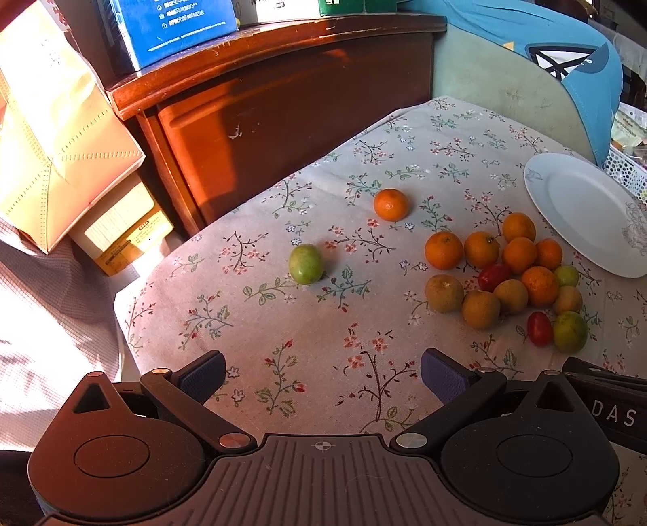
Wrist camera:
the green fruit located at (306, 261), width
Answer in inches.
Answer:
1.1 inches
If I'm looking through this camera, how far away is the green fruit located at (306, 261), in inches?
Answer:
8.8 inches
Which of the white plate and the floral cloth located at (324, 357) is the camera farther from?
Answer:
the white plate
